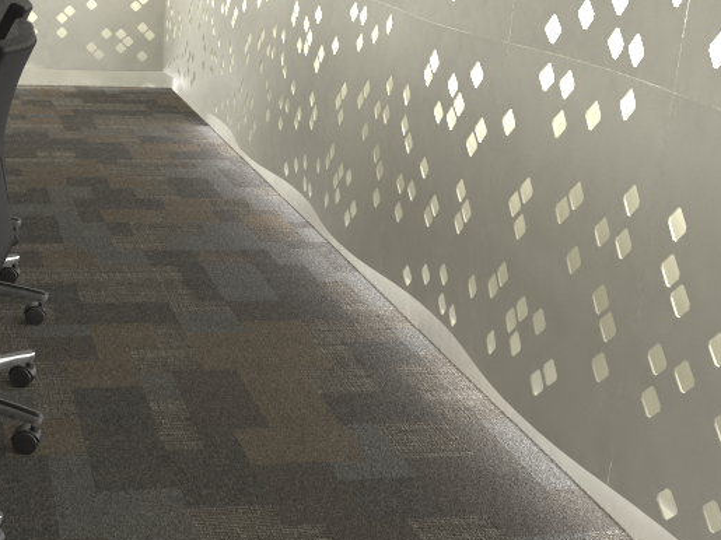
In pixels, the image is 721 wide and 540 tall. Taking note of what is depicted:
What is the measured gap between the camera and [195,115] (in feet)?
19.2

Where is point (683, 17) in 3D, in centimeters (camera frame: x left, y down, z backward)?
(-47, -37, -190)

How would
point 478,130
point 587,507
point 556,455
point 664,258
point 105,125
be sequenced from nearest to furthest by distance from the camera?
point 664,258
point 587,507
point 556,455
point 478,130
point 105,125

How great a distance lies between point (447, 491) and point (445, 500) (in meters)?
0.03

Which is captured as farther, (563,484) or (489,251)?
(489,251)

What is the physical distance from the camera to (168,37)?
6.27 m

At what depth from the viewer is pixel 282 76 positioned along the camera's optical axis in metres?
4.10

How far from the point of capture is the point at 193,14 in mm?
5592

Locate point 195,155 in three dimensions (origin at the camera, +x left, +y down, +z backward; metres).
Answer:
(0.66, -0.46, -4.95)

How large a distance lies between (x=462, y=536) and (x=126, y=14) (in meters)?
4.73

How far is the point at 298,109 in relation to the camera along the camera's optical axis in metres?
4.17

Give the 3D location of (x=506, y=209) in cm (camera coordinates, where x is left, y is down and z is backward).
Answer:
(-28, -12, -247)

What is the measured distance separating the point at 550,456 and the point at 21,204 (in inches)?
86.9

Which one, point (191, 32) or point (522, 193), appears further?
point (191, 32)

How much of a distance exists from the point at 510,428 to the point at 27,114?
3.66m

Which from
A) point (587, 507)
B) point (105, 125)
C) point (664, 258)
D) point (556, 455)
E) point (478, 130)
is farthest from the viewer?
point (105, 125)

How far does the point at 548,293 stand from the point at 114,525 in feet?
2.89

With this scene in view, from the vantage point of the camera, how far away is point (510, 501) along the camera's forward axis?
225 cm

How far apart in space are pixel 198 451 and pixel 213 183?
2279 millimetres

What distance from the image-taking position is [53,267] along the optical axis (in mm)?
3359

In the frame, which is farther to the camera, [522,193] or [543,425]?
[522,193]

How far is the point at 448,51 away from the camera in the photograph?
2698mm

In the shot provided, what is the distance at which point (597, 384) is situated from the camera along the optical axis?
2125 mm
